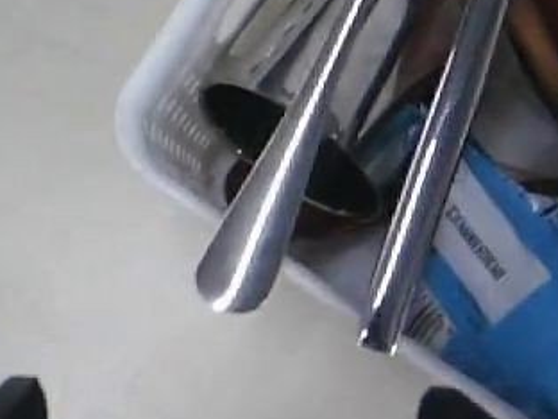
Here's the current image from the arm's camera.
What's the distance to the spot at 161,287 from the camera position (cm)? Number only.
=> 30.6
Can you measure the spot at 195,394 to the spot at 45,142 (cm)? Number only.
=> 10.5
Where along the depth axis is the spot at 549,384, counting from the camera (cm)? Number only.
=> 21.3
Quick check: how far is the spot at 549,384 from the spot at 338,359 (cm)? Number only.
=> 9.9
In the actual world, the spot at 240,401 is how far from the spot at 161,287 (cm)? Number only.
=> 4.8
